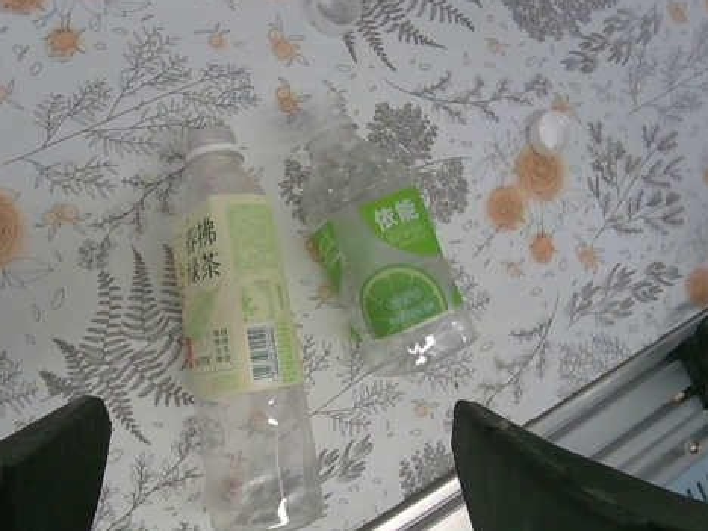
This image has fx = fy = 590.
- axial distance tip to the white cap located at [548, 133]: 300 millimeters.
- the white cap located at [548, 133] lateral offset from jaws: 191 millimeters right.
